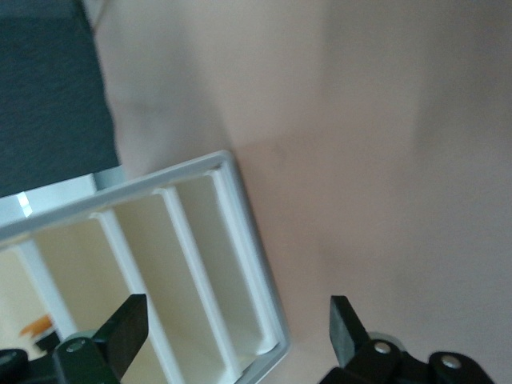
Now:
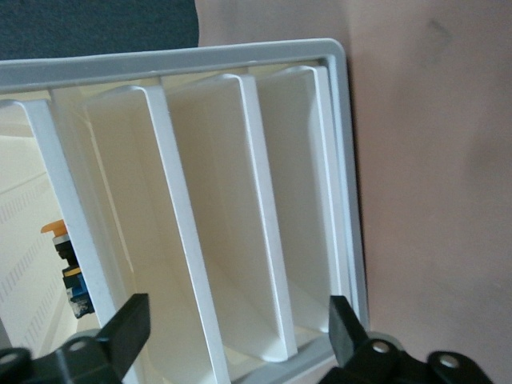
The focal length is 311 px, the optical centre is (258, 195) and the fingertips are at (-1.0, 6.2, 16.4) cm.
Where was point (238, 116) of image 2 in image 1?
[168, 216]
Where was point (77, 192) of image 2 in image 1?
[58, 291]
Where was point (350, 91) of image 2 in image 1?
[241, 180]
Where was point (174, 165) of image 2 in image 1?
[128, 260]
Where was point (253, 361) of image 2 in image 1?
out of view
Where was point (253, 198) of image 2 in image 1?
[188, 269]
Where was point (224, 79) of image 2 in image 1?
[154, 194]
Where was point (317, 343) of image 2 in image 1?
[254, 365]
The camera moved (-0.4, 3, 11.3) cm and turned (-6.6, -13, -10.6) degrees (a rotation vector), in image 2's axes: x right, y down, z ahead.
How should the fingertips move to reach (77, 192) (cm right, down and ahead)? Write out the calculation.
Match in image 1: (58, 291)
Lens distortion: small
Without the rotation = (58, 291) rotated by (6.6, 13, 10.6) degrees = (140, 218)
Disparity in x = 140 - 77 = 63 px
Pixels from centre = 140 - 258 = -118 px
Depth = (focal length * move right - pixels from centre * move ahead) / disparity = (311 * (-0.4) - (-118) * 11.3) / 63 = (-124.4 - (-1333.4)) / 63 = 1209 / 63 = 19.2 cm
Right of the camera = (x - centre x) * depth / focal length = (77 - 258) * 19.2 / 311 = -11.2 cm
Down from the camera = (y - centre y) * depth / focal length = (192 - 195) * 19.2 / 311 = -0.2 cm
From the fingertips = (right, down, depth) - fingertips = (-11.2, -0.2, 19.2) - (-1.0, 6.2, 16.4) = (-10.2, -6.4, 2.8) cm
Would the fingertips close on that exact spot? no
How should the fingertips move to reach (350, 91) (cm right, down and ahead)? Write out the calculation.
Match in image 1: (241, 180)
Lens distortion: small
Without the rotation = (241, 180) rotated by (6.6, 13, 10.6) degrees = (319, 147)
Disparity in y = 147 - 91 = 56 px
Pixels from centre = 147 - 195 = -48 px
Depth = (focal length * move down - pixels from centre * move ahead) / disparity = (311 * 3 - (-48) * 11.3) / 56 = (933 - (-542.4)) / 56 = 1475.4 / 56 = 26.3 cm
Right of the camera = (x - centre x) * depth / focal length = (350 - 258) * 26.3 / 311 = 7.8 cm
Down from the camera = (y - centre y) * depth / focal length = (91 - 195) * 26.3 / 311 = -8.8 cm
From the fingertips = (right, down, depth) - fingertips = (7.8, -8.8, 26.3) - (-1.0, 6.2, 16.4) = (8.8, -15.0, 9.9) cm
Would the fingertips close on that exact spot? no
